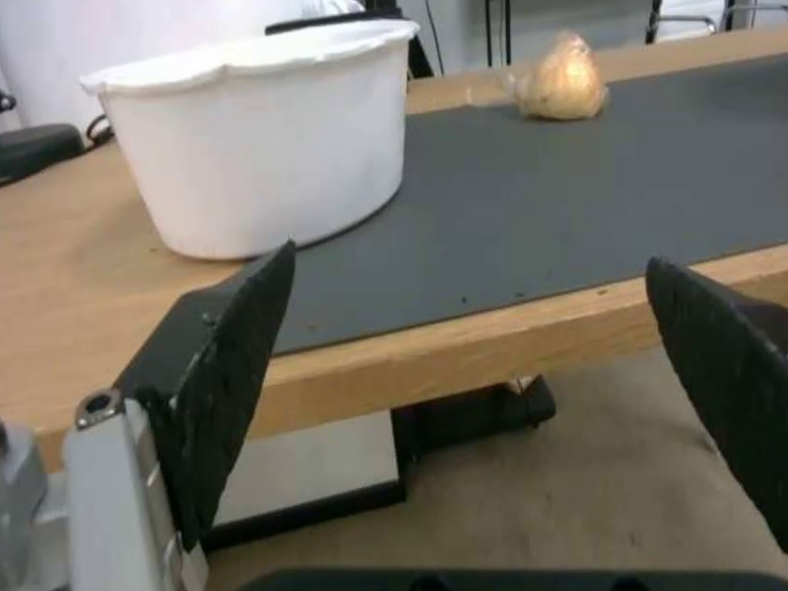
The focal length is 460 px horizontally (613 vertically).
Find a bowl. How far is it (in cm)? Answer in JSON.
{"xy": [254, 143], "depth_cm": 26.5}
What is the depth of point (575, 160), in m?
0.384
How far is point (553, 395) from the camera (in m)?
1.387
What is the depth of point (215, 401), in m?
0.088
